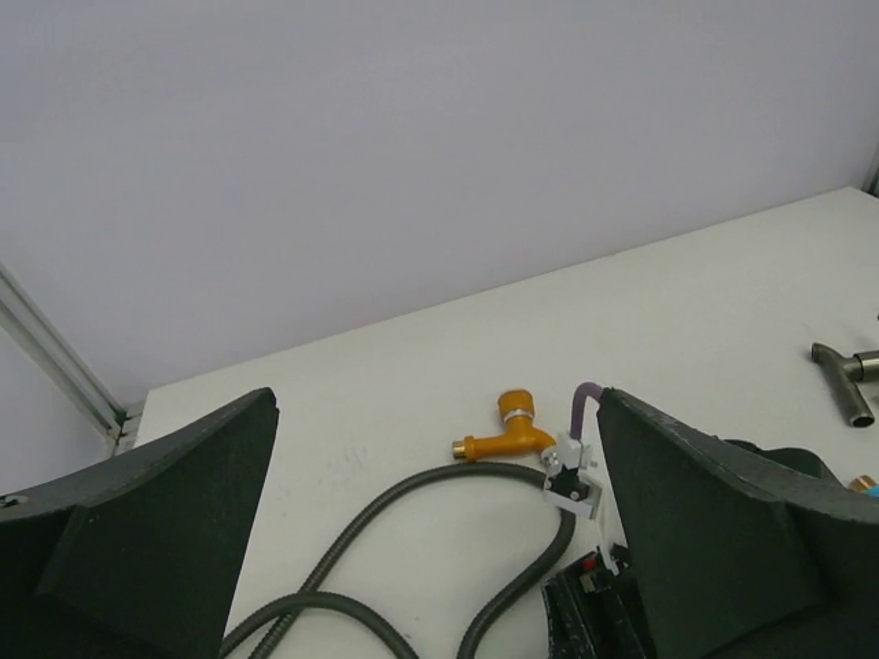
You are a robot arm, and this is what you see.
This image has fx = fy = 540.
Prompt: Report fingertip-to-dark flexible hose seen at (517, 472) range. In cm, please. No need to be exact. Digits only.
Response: 40

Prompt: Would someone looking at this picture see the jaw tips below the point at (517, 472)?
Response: no

